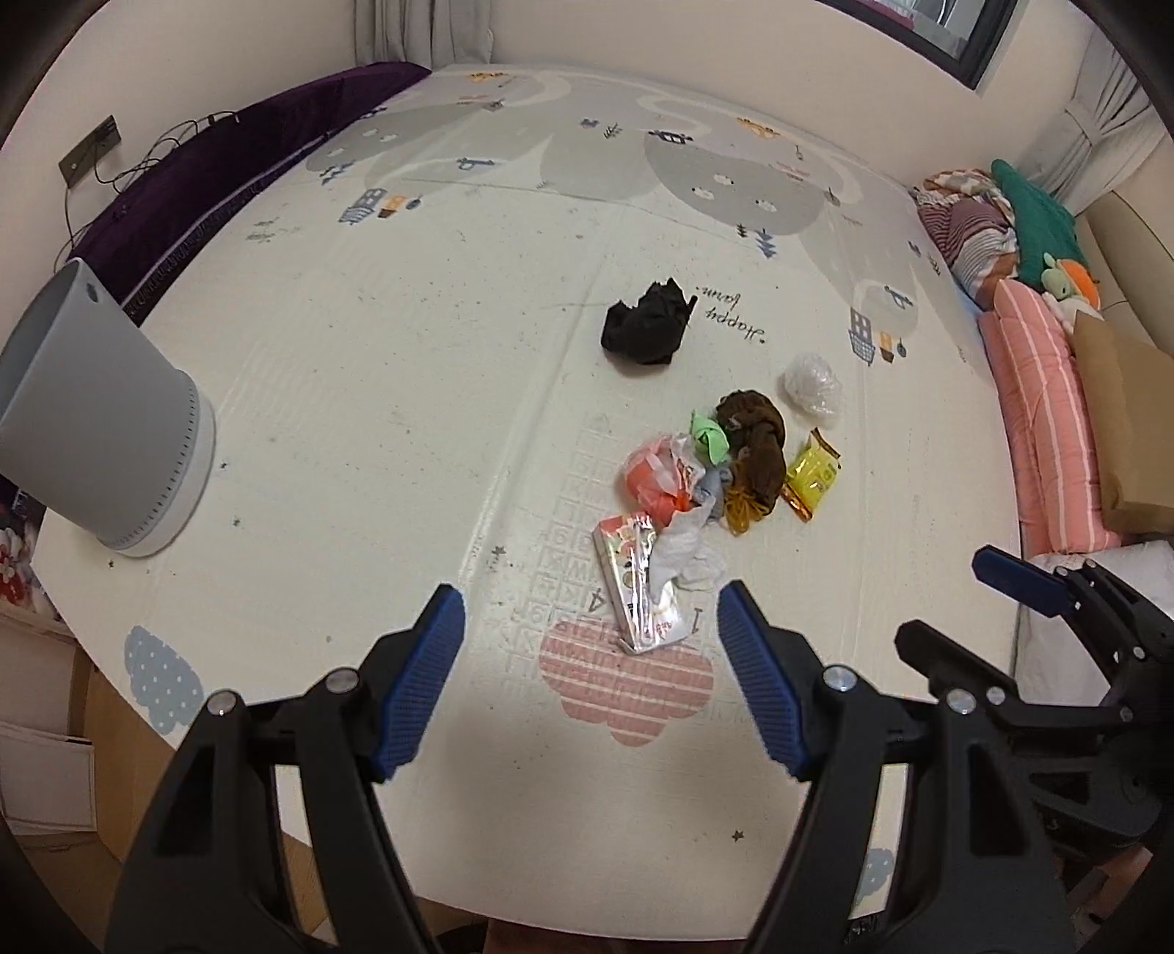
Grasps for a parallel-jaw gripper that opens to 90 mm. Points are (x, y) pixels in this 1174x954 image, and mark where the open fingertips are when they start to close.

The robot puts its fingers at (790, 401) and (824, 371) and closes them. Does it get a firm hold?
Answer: Yes

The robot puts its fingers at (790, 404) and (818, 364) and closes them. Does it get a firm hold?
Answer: Yes

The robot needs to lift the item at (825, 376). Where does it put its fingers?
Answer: [[787, 360], [839, 415]]

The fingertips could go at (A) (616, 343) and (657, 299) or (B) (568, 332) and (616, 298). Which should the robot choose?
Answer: A

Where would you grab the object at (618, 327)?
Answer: [[635, 299], [691, 345]]

